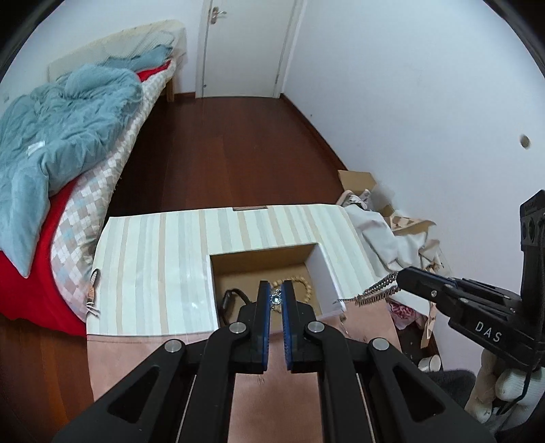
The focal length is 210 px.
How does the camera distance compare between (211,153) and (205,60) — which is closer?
(211,153)

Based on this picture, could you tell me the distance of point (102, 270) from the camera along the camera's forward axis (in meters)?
0.292

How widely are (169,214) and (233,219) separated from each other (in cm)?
13.8

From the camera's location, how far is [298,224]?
442 mm

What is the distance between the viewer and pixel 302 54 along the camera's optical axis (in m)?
1.435

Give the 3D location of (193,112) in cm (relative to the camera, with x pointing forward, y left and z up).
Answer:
(157.4, 72.6, 108.1)

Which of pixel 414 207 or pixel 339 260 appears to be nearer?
pixel 339 260

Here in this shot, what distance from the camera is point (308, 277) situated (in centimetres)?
37.1

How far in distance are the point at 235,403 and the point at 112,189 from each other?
59.4 centimetres

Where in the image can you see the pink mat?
(141,355)

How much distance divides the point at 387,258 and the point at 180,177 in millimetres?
1101

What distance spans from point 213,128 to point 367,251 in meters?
1.377

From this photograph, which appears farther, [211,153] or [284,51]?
[284,51]

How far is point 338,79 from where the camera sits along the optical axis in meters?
1.115

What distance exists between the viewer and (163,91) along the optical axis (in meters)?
1.568

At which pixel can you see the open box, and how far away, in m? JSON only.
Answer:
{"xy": [322, 263], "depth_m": 0.324}

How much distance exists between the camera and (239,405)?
0.227 metres

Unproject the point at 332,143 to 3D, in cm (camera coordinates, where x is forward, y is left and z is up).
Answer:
(137.8, -42.5, 63.5)

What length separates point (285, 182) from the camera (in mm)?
1199

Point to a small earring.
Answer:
(275, 299)
